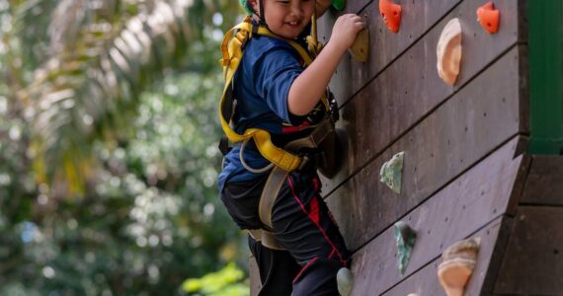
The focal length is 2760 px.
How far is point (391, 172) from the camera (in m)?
9.04
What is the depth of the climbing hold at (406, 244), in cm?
859.6
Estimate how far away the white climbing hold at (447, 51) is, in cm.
829.0
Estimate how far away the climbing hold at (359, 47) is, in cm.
970.5
